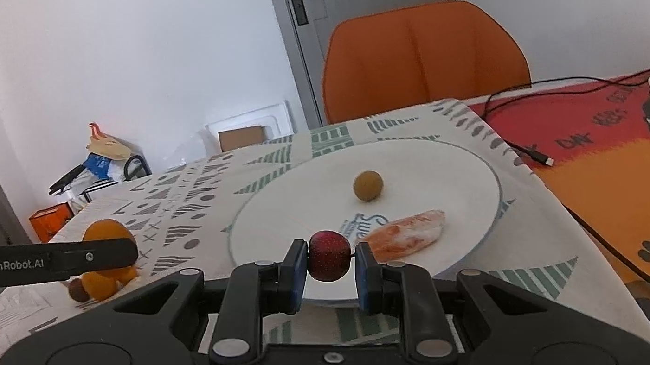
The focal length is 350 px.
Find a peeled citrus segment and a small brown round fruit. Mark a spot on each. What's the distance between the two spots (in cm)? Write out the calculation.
Peeled citrus segment: pixel (405, 237), depth ≈ 22.7 cm
Small brown round fruit: pixel (367, 186), depth ≈ 30.5 cm
Difference in the image plane ≈ 3.6 cm
Depth difference = 30.5 − 22.7 = 7.8 cm
Total distance = √(difference in the image plane² + depth difference²) = √(3.6² + 7.8²) = 8.6 cm
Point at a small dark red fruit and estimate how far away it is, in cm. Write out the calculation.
Position in the image: (330, 255)
Edges: (328, 282), (331, 231)
Apparent size = √((331 − 328)² + (282 − 231)²) = 51 px
Real size ≈ 2.0 cm
Distance from the camera = focal length × real size ÷ apparent size = 350 × 2.0 ÷ 51 = 13.7 cm
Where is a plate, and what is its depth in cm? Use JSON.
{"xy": [463, 161], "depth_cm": 27.4}
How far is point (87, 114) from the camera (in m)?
1.70
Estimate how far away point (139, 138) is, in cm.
178.0
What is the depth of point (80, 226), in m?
0.45
